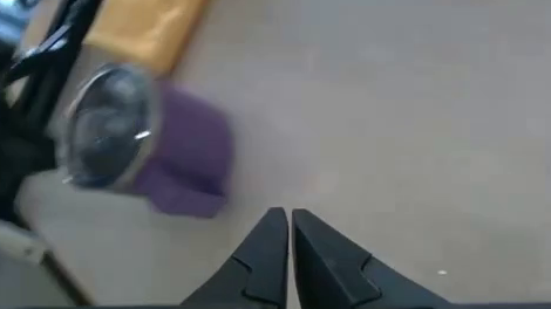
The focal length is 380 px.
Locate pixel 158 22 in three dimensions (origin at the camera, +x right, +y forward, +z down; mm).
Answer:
(-124, 404, -140)

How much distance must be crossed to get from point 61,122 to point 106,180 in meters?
0.303

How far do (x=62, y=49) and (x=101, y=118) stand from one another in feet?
0.945

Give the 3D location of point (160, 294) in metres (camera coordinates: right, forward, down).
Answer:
(-0.109, 0.355, 0.133)

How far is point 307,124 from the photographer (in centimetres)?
31.5

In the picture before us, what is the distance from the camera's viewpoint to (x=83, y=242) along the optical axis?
16.93 inches

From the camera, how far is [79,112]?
29.2 centimetres

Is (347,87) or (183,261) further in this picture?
(183,261)

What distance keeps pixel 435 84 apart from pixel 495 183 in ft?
0.254

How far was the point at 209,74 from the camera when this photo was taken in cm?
38.3

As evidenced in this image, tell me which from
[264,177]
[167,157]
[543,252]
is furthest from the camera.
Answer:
[264,177]

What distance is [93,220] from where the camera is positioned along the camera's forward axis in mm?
429

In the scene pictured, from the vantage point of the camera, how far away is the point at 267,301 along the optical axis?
58 millimetres

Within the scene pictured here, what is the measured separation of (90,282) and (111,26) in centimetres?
28.9

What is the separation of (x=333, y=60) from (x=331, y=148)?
2.90 inches

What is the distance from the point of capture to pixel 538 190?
0.228m

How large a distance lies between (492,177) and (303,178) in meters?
0.131

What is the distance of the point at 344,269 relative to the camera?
0.229 ft

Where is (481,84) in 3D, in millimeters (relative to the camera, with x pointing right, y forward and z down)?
(135, 256, -46)

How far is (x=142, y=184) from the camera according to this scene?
266 millimetres

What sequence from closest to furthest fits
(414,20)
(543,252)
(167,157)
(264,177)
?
(543,252), (167,157), (414,20), (264,177)

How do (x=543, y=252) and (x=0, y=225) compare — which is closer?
(x=543, y=252)

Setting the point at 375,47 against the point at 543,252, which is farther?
the point at 375,47
